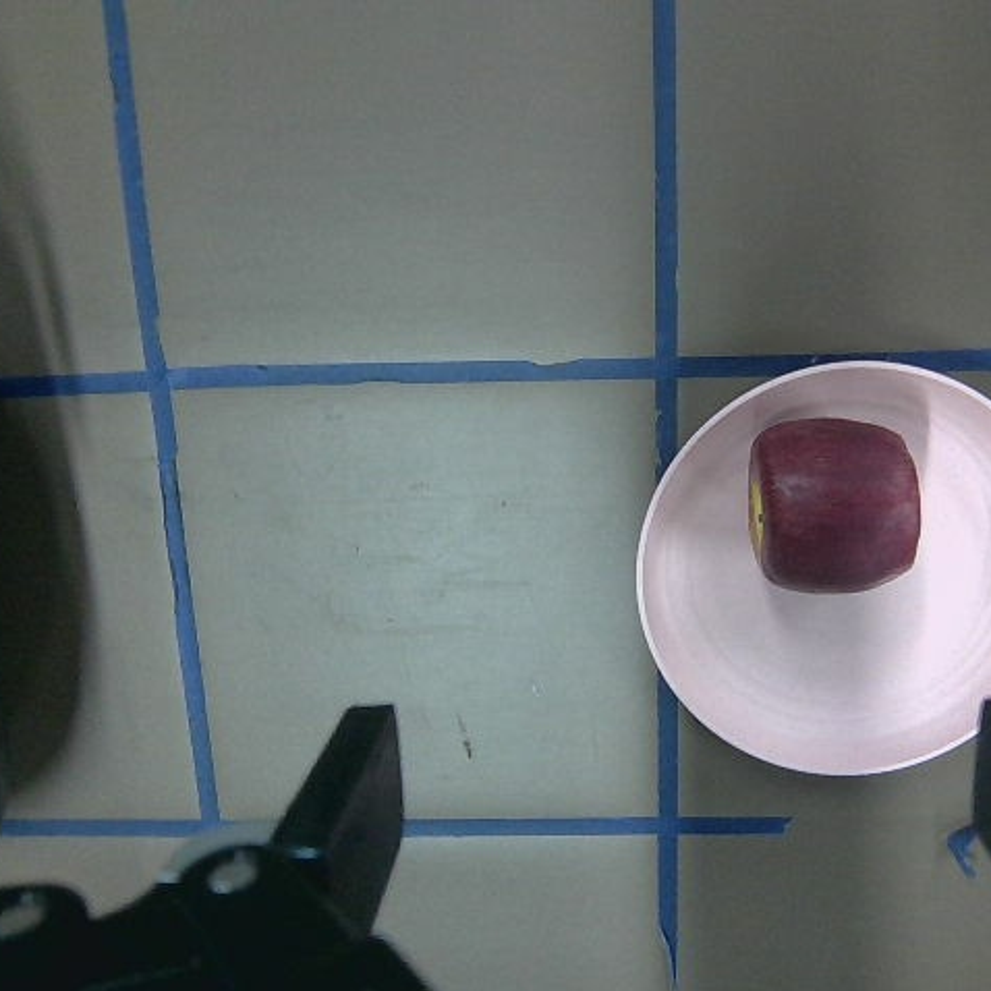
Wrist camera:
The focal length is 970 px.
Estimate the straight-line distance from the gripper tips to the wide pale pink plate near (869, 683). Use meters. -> approximately 0.346 m
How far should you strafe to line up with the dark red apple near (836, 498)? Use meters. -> 0.070 m to the right
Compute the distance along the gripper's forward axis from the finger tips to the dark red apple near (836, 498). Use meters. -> approximately 0.228 m
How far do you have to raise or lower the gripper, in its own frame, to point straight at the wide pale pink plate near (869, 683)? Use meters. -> 0.120 m down
